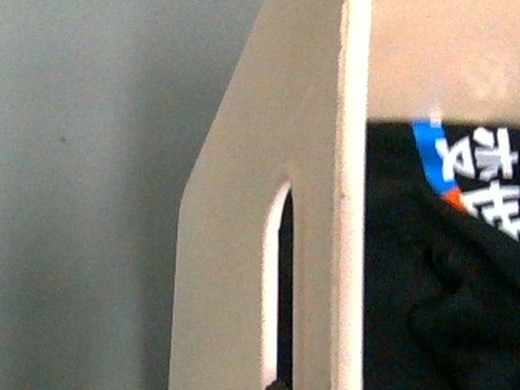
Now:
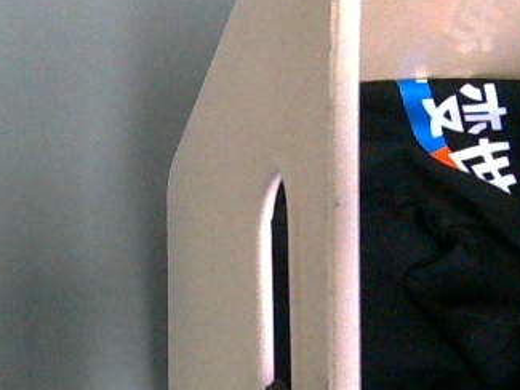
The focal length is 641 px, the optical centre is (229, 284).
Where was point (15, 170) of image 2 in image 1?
[35, 366]
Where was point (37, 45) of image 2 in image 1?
[59, 234]
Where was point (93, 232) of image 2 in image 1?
out of view
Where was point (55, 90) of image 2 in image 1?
[76, 280]
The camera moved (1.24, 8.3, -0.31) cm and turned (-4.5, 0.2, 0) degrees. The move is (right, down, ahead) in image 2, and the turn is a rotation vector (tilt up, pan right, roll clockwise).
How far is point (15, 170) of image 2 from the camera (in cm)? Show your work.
Same point in image 1: (35, 366)
Lens distortion: small
Without the rotation = (35, 366) rotated by (4.5, -0.2, 0) degrees = (34, 315)
Shift in y = 315 − 170 = 145 px
Pixels from centre = 315 − 284 = 31 px
Depth = (focal length × move down − pixels from centre × move ahead) ÷ shift = (641 × 8.3 − 31 × (-0.31)) ÷ 145 = (5320.3 − (-9.61)) ÷ 145 = 5329.91 ÷ 145 = 36.8 cm
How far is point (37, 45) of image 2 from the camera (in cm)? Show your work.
Same point in image 1: (59, 234)
Lens distortion: small
Without the rotation = (59, 234) rotated by (4.5, -0.2, 0) degrees = (55, 183)
Shift in y = 183 − 45 = 138 px
Pixels from centre = 183 − 284 = -101 px
Depth = (focal length × move down − pixels from centre × move ahead) ÷ shift = (641 × 8.3 − (-101) × (-0.31)) ÷ 138 = (5320.3 − 31.31) ÷ 138 = 5288.99 ÷ 138 = 38.3 cm
